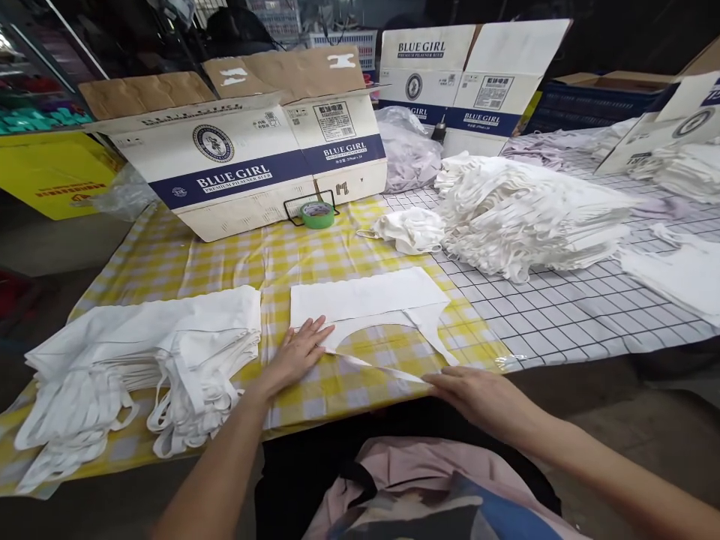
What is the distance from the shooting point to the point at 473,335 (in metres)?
0.441

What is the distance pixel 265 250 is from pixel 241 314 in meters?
0.276

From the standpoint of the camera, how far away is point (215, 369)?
1.204 feet

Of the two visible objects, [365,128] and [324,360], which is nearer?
[324,360]

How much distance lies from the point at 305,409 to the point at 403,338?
20.9 cm

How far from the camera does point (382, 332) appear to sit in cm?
44.5

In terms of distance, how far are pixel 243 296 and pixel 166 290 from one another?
0.796 ft

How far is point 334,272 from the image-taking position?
0.560m

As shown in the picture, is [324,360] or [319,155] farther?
[319,155]

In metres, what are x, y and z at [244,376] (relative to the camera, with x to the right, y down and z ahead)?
(-0.194, 0.238, 0.397)

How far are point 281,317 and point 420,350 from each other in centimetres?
27.1

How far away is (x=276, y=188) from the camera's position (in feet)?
2.018

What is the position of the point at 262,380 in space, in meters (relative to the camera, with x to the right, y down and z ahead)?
(-0.136, 0.205, 0.332)

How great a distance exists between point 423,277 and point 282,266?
33.5cm

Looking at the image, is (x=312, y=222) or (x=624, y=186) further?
(x=624, y=186)

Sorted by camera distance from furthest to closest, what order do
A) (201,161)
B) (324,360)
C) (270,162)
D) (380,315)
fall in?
(270,162), (201,161), (380,315), (324,360)

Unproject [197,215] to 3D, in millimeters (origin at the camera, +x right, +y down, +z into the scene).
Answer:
(-405, -182, 571)

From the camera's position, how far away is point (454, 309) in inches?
18.93

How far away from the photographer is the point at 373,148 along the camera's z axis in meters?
0.663

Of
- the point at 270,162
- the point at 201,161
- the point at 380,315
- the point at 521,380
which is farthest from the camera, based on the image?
the point at 521,380

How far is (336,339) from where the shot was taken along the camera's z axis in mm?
435

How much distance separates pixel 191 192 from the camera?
541mm

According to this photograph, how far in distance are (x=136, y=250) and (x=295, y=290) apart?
0.512 meters
